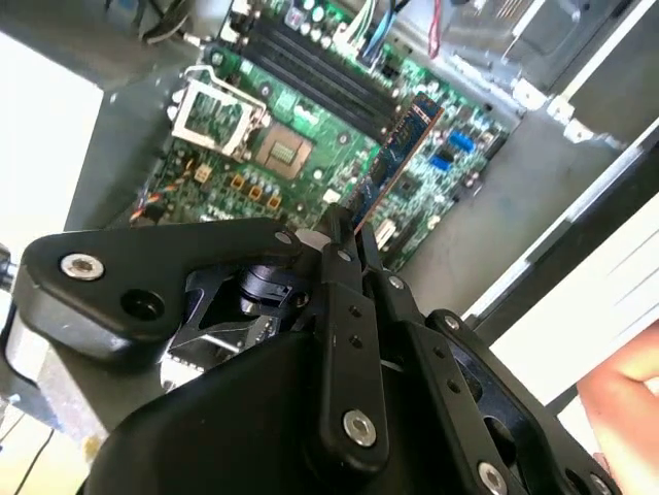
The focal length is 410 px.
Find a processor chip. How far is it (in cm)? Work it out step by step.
Position in the image: (284, 150)
Edge pixels: (264, 140), (304, 163)
Size in pixels = √((304 - 264)² + (163 - 140)²) = 46 px
Actual size ≈ 3.9 cm
Depth = focal length × actual size / size in pixels = 410 × 3.9 / 46 = 34.8 cm
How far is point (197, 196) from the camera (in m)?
0.376
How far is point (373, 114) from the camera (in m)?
0.333
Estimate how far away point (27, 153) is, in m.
0.212
